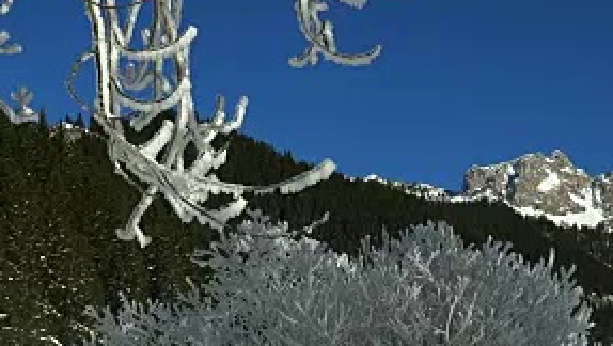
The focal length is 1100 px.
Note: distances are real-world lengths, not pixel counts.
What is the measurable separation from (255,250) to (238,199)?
6545mm

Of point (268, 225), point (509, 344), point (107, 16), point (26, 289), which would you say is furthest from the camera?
point (26, 289)

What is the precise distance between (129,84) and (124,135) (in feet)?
1.49

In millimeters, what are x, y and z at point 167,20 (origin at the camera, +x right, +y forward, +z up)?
(-300, 2415, 330)

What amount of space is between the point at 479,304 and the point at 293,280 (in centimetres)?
143

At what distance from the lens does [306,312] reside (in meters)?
7.11

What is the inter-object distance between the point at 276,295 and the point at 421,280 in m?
1.01

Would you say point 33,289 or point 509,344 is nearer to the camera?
point 509,344

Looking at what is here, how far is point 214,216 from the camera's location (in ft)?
6.23

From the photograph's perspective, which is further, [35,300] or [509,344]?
[35,300]

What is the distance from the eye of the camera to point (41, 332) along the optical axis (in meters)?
46.7

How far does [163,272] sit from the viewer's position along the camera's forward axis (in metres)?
55.7

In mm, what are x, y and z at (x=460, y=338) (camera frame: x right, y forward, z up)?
(1014, 7164, -1090)

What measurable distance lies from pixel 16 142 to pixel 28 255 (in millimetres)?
7998

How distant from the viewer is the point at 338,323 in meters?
6.99

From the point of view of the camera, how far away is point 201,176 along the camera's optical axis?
1.99 metres

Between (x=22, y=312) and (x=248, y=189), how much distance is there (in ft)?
152

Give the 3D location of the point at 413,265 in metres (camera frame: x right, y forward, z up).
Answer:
(0.75, 7.62, -0.65)

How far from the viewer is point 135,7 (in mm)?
2181

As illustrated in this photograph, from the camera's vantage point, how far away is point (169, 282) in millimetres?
53623

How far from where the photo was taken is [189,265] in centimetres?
5720

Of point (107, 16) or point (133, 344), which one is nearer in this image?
point (107, 16)

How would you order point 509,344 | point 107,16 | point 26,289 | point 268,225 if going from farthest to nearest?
point 26,289
point 268,225
point 509,344
point 107,16
